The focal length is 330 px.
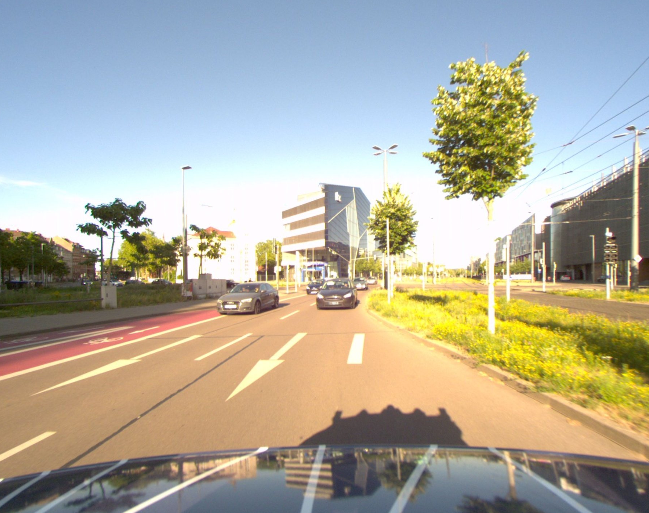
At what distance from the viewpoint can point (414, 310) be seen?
13.5m

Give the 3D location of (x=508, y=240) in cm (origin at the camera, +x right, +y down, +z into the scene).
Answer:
(881, -73, 1594)

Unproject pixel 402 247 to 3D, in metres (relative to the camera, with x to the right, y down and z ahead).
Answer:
(4.21, -0.46, 18.02)

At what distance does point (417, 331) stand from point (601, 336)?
4452 millimetres

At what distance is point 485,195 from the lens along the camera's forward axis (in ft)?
23.2

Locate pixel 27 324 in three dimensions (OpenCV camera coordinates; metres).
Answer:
(-10.93, 2.49, 11.91)

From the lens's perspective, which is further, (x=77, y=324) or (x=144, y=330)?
(x=77, y=324)

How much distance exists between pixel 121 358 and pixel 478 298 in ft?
58.8

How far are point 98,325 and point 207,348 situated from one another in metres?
6.95

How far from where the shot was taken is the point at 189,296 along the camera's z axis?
2100cm

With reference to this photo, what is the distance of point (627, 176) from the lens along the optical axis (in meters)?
68.9

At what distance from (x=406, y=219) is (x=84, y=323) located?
1523cm

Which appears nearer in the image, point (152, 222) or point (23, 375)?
point (23, 375)

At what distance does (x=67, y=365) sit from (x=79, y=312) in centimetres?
1038

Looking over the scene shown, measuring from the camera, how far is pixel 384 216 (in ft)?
59.3

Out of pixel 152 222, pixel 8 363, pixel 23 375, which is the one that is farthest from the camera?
pixel 152 222

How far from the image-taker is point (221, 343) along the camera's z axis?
855 cm

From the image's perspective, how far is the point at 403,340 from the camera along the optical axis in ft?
26.6

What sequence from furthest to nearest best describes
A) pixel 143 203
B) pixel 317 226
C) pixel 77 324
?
pixel 317 226
pixel 143 203
pixel 77 324

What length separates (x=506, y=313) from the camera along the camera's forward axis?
39.5 ft

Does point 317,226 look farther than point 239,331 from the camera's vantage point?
Yes

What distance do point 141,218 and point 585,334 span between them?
2133 cm

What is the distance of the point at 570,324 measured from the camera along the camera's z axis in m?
10.2
